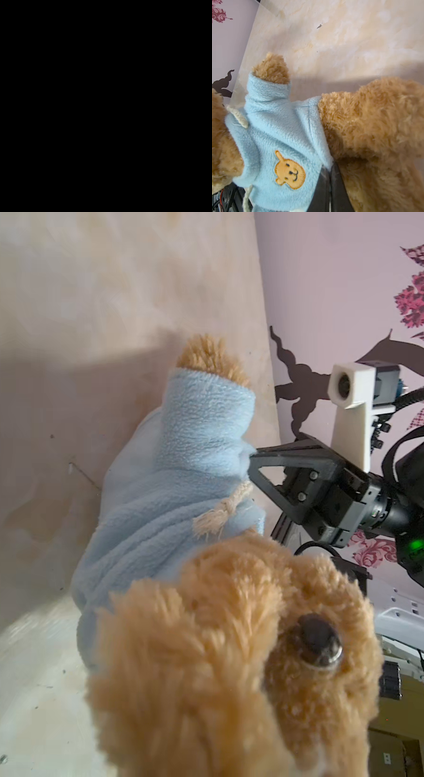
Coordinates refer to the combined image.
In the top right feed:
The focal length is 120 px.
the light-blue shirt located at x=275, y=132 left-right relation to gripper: left
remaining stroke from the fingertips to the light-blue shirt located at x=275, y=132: 2 centimetres
